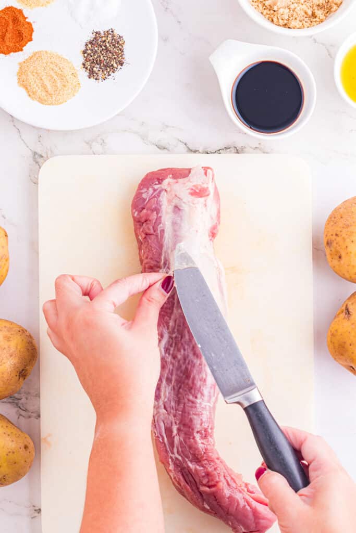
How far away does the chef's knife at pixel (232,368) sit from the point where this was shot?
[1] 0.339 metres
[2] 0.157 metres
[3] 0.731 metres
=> [3] 0.731 metres
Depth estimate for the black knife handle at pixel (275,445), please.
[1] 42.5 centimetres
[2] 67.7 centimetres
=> [2] 67.7 centimetres
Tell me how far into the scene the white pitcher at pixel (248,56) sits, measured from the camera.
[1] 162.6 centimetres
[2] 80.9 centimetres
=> [2] 80.9 centimetres
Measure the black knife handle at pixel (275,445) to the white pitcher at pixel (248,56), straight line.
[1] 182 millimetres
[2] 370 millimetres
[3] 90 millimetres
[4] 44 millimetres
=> [2] 370 millimetres
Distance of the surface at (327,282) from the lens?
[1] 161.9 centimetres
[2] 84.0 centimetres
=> [2] 84.0 centimetres
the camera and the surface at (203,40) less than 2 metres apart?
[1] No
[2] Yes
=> [2] Yes
